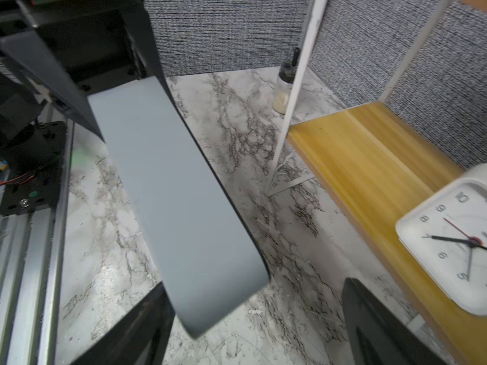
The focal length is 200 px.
tool tip to the small white rounded-square clock at (480, 234) ... 184 millimeters.
